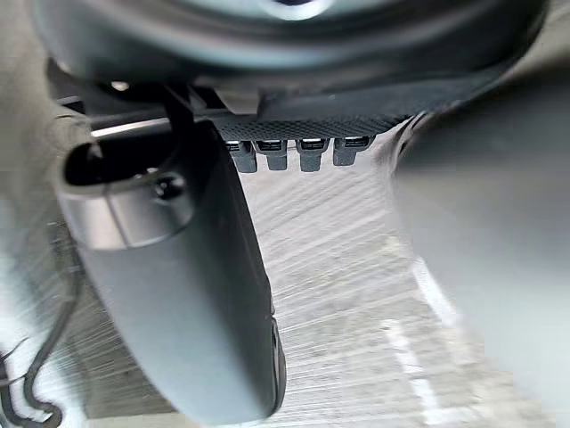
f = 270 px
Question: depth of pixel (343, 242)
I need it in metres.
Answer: 0.702 metres.

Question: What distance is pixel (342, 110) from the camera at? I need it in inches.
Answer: 2.8 inches.

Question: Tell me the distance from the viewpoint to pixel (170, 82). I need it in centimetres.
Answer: 5.2 centimetres.

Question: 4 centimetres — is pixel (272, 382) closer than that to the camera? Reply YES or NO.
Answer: NO.

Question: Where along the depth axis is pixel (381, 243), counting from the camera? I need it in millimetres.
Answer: 663 millimetres.

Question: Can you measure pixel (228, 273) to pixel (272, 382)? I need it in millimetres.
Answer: 46 millimetres.

